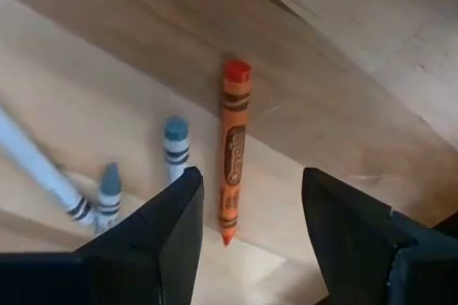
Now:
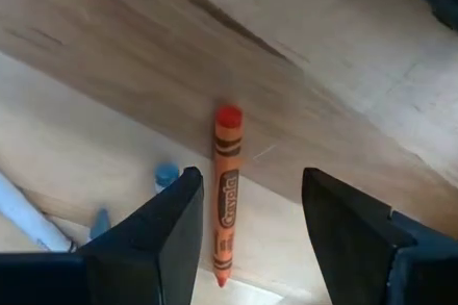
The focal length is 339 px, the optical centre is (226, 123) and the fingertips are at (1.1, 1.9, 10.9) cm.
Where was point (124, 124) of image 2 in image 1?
[134, 77]
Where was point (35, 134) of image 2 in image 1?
[47, 86]
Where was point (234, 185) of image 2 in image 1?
[240, 142]
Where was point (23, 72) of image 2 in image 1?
[37, 21]
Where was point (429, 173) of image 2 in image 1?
[434, 138]
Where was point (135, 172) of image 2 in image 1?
[145, 126]
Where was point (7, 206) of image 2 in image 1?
[22, 158]
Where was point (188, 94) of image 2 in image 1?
[197, 47]
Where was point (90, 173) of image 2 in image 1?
[100, 126]
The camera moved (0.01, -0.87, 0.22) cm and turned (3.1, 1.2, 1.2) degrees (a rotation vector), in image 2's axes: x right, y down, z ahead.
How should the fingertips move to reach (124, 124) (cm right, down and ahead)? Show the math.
In image 1: (134, 77)
Lens distortion: small
Without the rotation = (134, 77) rotated by (-3.1, -1.2, -1.2) degrees = (126, 97)
Disparity in y = 97 - 124 = -27 px
Pixels from centre = 97 - 123 = -26 px
Depth = (focal length * move down - pixels from centre * move ahead) / disparity = (339 * (-0.87) - (-26) * 0.22) / (-27) = (-294.93 - (-5.72)) / (-27) = -289.21 / (-27) = 10.7 cm
Right of the camera = (x - centre x) * depth / focal length = (124 - 226) * 10.7 / 339 = -3.2 cm
Down from the camera = (y - centre y) * depth / focal length = (124 - 123) * 10.7 / 339 = 0.0 cm
From the fingertips = (right, down, depth) - fingertips = (-3.2, 0.0, 10.7) - (1.1, 1.9, 10.9) = (-4.3, -1.9, -0.2) cm
Between the fingers? maybe
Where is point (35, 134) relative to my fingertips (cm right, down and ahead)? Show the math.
In image 1: (47, 86)
Lens distortion: small
Without the rotation = (47, 86) rotated by (-3.1, -1.2, -1.2) degrees = (38, 108)
Disparity in y = 108 - 134 = -26 px
Pixels from centre = 108 - 123 = -15 px
Depth = (focal length * move down - pixels from centre * move ahead) / disparity = (339 * (-0.87) - (-15) * 0.22) / (-26) = (-294.93 - (-3.3)) / (-26) = -291.63 / (-26) = 11.2 cm
Right of the camera = (x - centre x) * depth / focal length = (35 - 226) * 11.2 / 339 = -6.3 cm
Down from the camera = (y - centre y) * depth / focal length = (134 - 123) * 11.2 / 339 = 0.4 cm
From the fingertips = (right, down, depth) - fingertips = (-6.3, 0.4, 11.2) - (1.1, 1.9, 10.9) = (-7.4, -1.5, 0.3) cm
Between the fingers? no
